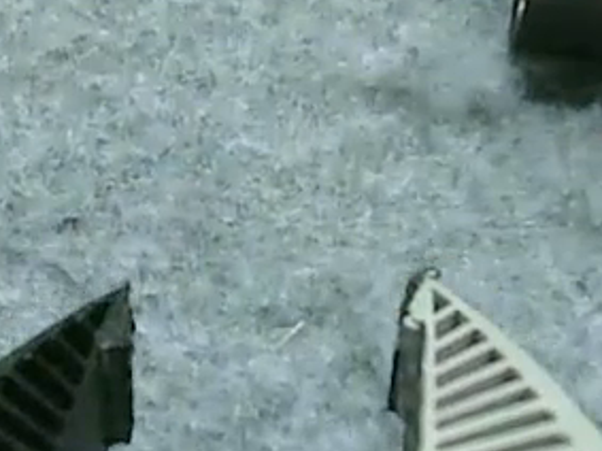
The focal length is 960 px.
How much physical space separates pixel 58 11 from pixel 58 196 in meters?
0.032

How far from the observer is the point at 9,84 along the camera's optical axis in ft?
0.514

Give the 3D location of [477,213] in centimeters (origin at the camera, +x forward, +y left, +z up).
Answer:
(15.3, -2.7, 0.2)

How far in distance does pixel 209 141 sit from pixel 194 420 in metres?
0.044

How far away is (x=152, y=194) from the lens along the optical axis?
153 mm

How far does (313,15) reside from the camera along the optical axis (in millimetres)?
158

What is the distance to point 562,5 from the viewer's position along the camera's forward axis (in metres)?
0.144

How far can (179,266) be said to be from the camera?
0.497 ft

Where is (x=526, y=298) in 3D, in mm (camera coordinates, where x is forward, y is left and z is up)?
(150, -33, -11)

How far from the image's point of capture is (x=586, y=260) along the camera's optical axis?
151 mm

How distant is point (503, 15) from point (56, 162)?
0.250 feet

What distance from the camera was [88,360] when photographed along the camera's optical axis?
115 mm

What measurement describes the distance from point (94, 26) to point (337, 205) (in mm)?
51

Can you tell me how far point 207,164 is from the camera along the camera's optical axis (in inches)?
6.07

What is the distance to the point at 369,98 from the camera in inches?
6.14

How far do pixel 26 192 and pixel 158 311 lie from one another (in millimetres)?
30

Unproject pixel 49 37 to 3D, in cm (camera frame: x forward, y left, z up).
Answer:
(15.8, 4.2, 3.2)
